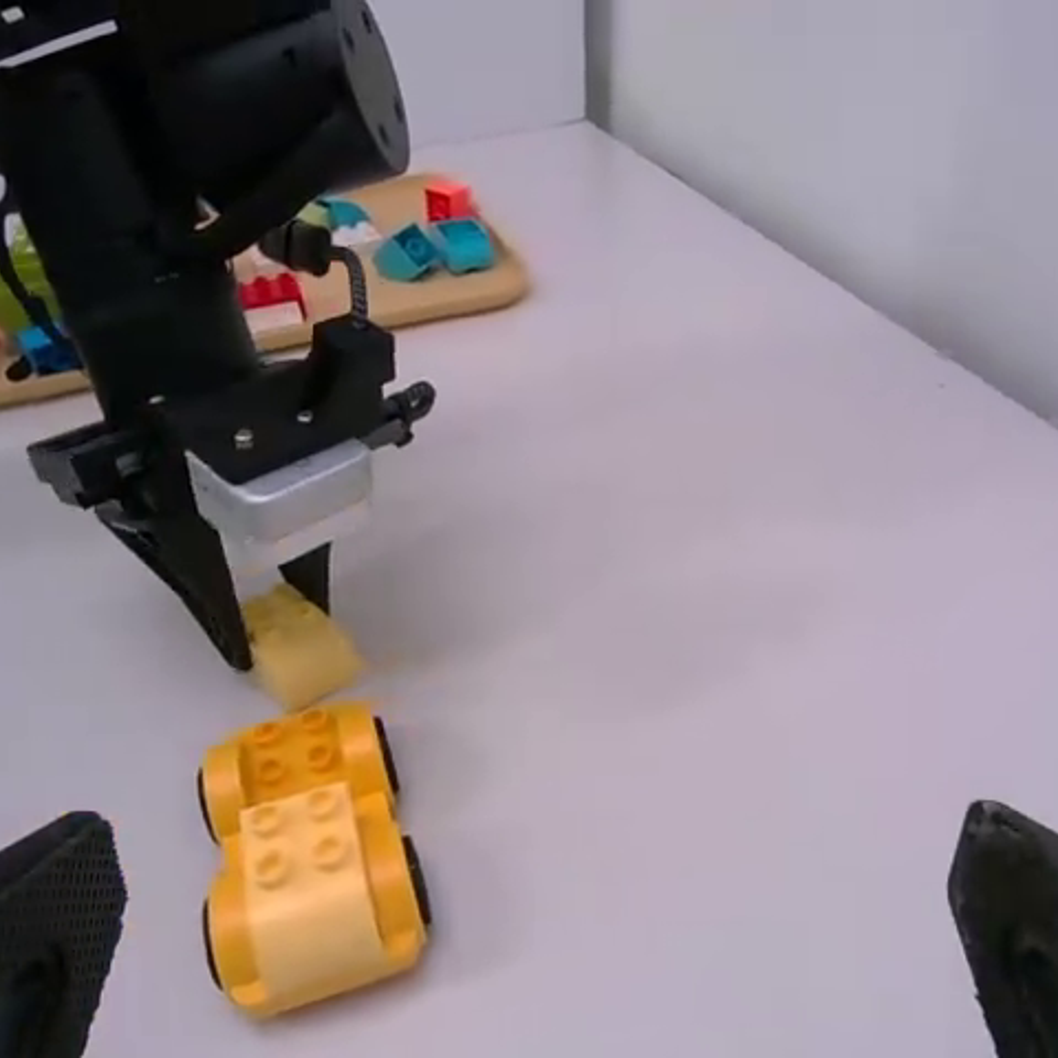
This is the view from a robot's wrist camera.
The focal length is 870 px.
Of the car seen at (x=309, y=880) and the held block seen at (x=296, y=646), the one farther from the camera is the held block.
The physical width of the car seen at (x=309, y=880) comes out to 5.5 centimeters.
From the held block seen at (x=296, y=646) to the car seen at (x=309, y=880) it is 11.3 centimeters.
